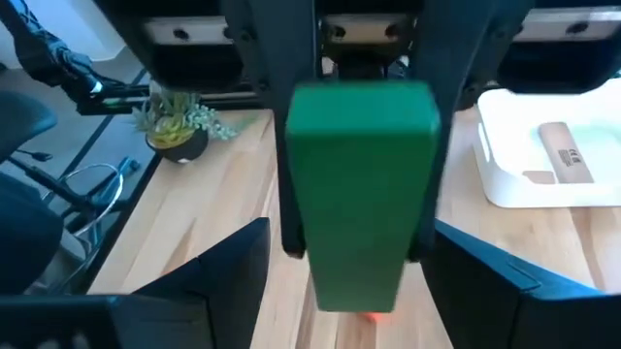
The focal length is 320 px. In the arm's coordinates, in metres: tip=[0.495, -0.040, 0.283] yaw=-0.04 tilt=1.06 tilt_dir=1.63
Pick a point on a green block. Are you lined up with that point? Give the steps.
Green block: at (363, 125)
Where the gripper would land, going straight down: (346, 228)
Error right in the picture ≈ 0.009 m
Error up in the picture ≈ -0.013 m, ignoring height (the point only appears above the landing spot because of the viewpoint)
Picture right, in the arm's axes = (cos(yaw), sin(yaw)) = (cos(-0.04), sin(-0.04)) = (0.999, -0.040)
Picture up, in the arm's axes = (-sin(yaw), cos(yaw)) = (0.040, 0.999)
Move = error right × picture right + error up × picture up = 0.009 × (0.999, -0.040) + (-0.013) × (0.040, 0.999) = (0.008, -0.013) m
Target = tip + move = (0.495, -0.040) + (0.008, -0.013) = (0.503, -0.053) m
Distance to move = √(0.008² + (-0.013)²) = 0.015 m
Lined up (within 0.02 m)? 0.015 < 0.02, so yes
